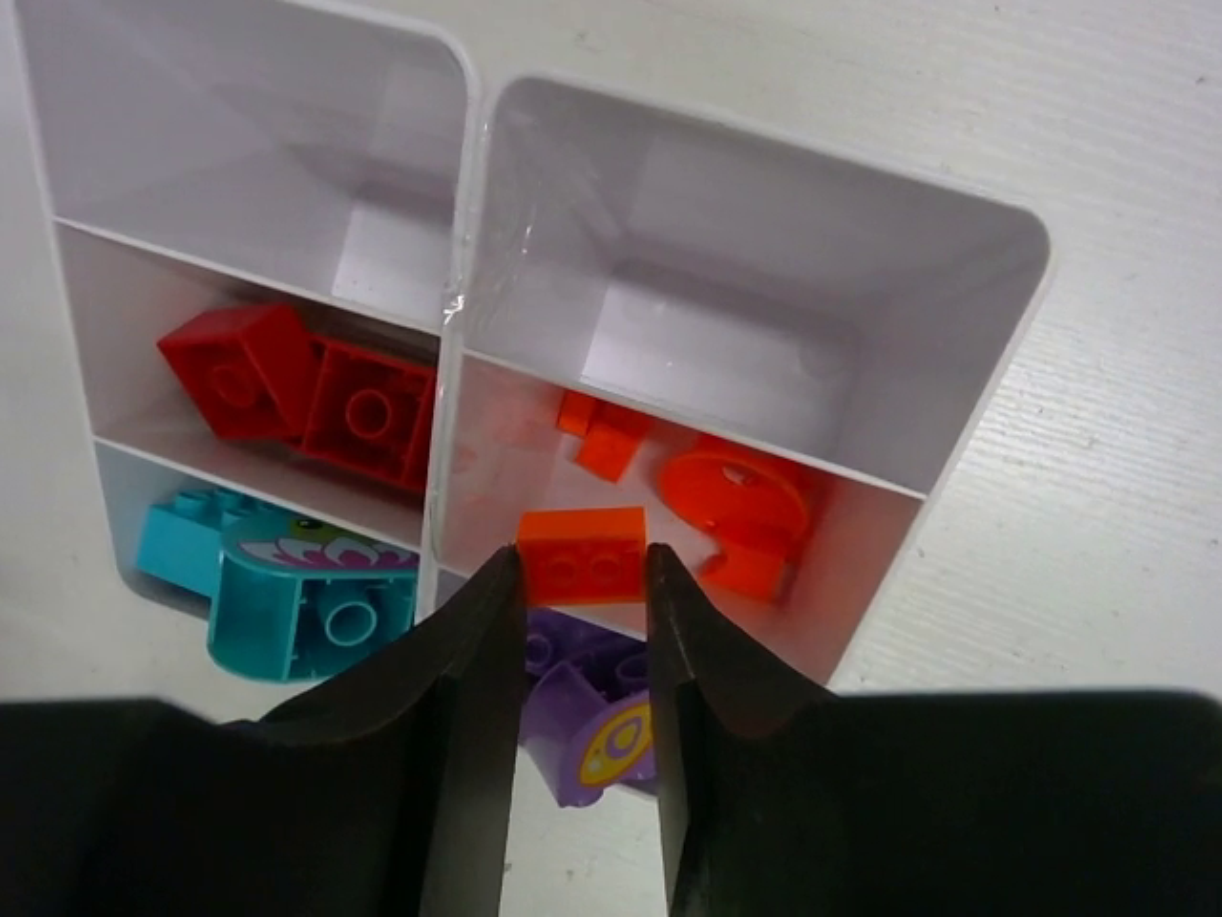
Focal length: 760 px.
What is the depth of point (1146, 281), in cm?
23.3
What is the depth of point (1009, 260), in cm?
12.2
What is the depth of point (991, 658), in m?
0.25
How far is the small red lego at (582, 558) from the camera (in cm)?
14.9
